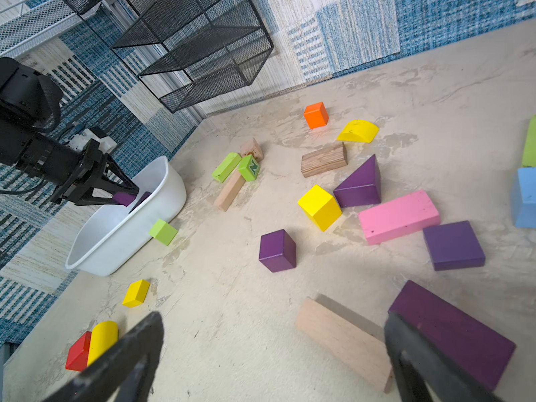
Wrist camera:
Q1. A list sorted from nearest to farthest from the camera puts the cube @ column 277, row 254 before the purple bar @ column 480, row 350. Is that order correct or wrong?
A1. wrong

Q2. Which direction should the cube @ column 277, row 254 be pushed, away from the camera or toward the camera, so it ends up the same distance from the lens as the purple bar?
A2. toward the camera

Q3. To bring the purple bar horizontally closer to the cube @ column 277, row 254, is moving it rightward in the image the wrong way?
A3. yes

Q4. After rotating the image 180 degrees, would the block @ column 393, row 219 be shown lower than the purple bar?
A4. yes

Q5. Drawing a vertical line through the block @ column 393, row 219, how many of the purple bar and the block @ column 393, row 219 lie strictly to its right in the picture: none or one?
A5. one

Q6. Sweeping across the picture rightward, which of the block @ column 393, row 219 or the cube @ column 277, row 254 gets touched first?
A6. the cube

